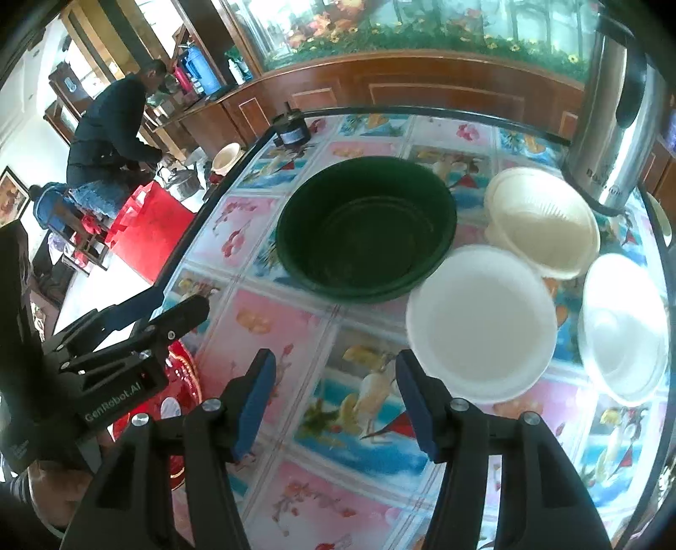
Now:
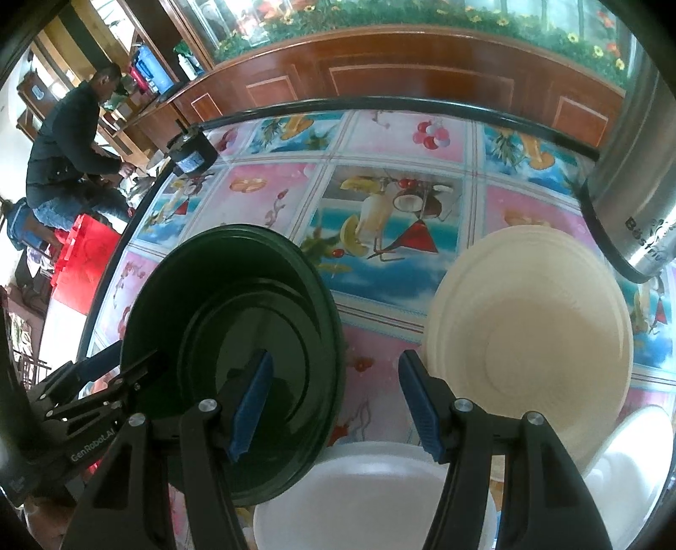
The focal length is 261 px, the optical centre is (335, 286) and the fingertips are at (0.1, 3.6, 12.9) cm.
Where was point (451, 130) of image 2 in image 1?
[480, 130]
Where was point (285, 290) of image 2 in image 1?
[406, 205]
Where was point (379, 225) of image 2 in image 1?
[444, 175]
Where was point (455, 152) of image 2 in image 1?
[483, 142]
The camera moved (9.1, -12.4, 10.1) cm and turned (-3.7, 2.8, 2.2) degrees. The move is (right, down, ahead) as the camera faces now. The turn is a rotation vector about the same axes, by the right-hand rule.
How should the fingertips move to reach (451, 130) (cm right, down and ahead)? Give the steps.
Same point in image 1: (480, 130)
Lens distortion: too large to triangulate
Estimated depth: about 21.9 cm
Right of the camera: about 12.3 cm
Down from the camera: about -16.4 cm
Offset = (right, down, depth) - fingertips = (12.3, -16.4, 21.9) - (0.1, 3.6, 12.9) = (12.2, -20.0, 9.0) cm
Between the fingers? no
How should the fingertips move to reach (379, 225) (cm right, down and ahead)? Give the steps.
Same point in image 1: (444, 175)
Lens distortion: too large to triangulate
Estimated depth: about 20.0 cm
Right of the camera = (x - centre x) * depth / focal length = (379 - 335) * 20.0 / 261 = 3.4 cm
Down from the camera = (y - centre y) * depth / focal length = (225 - 286) * 20.0 / 261 = -4.7 cm
Offset = (right, down, depth) - fingertips = (3.4, -4.7, 20.0) - (0.1, 3.6, 12.9) = (3.3, -8.3, 7.1) cm
Between the fingers? no
